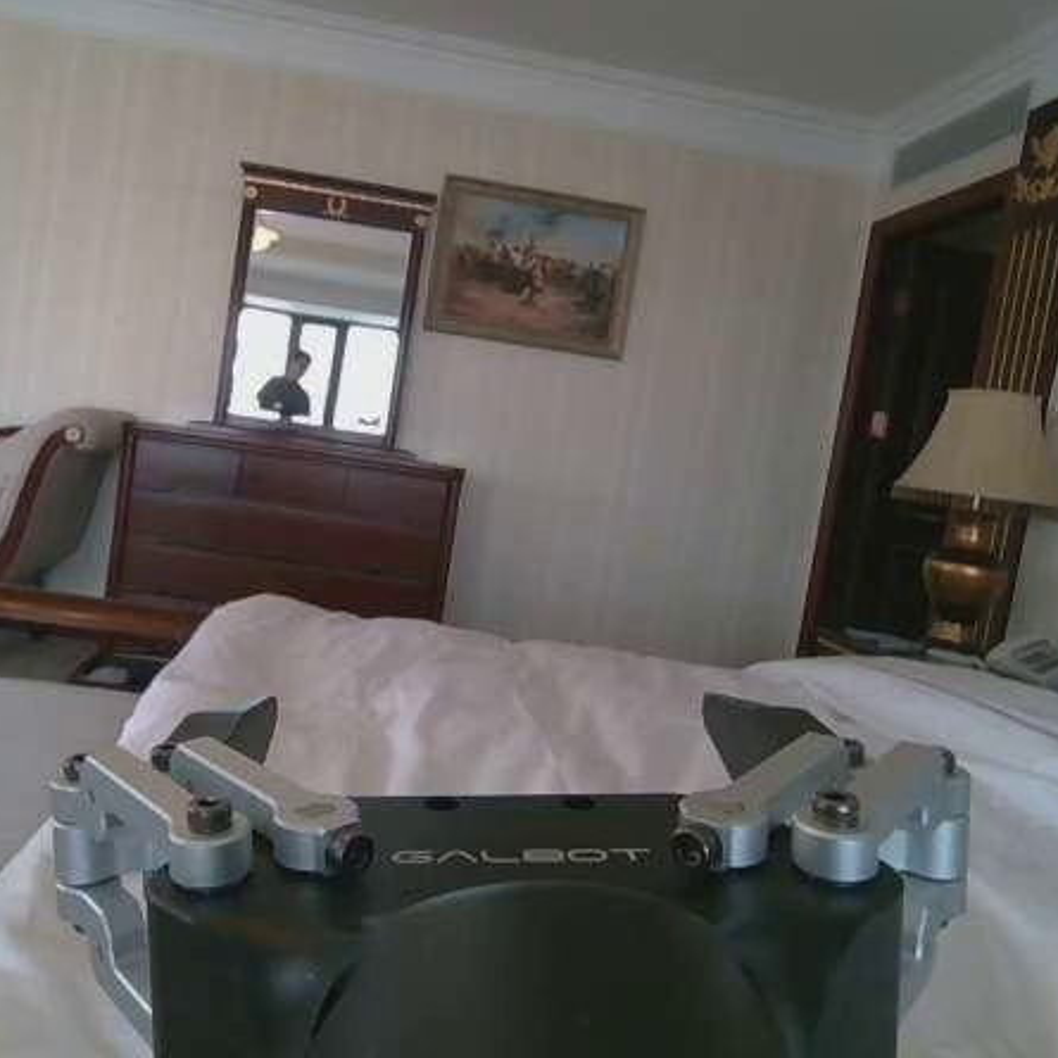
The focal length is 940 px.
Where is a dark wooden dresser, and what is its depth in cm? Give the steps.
Location: (229, 512)
Edge pixels: (118, 508), (451, 546)
Size in pixels = sqrt((451 - 118)^2 + (546 - 508)^2) = 335 px
Actual size ≈ 113.9 cm
Distance = focal length * actual size / size in pixels = 940 * 113.9 / 335 = 319.6 cm
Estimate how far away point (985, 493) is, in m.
2.46
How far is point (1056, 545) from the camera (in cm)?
260.6
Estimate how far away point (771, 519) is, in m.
3.91
